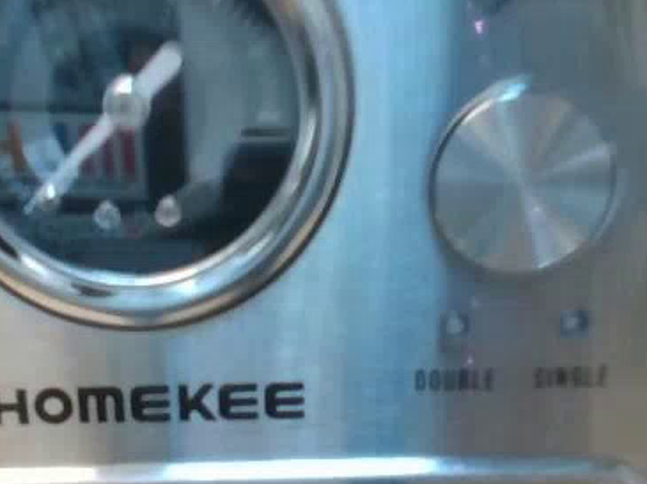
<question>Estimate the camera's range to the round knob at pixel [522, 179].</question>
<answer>Looking through the camera, the round knob at pixel [522, 179] is about 11.7cm away.</answer>
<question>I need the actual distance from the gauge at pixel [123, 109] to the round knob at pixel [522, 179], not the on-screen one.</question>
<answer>From the gauge at pixel [123, 109] to the round knob at pixel [522, 179] it is 4.4cm.</answer>
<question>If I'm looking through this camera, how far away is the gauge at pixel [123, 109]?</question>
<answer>The camera is separated from the gauge at pixel [123, 109] by 11.9cm.</answer>
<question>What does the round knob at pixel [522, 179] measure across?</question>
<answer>A grasp on the round knob at pixel [522, 179] requires a jaw opening of about 2.0cm.</answer>
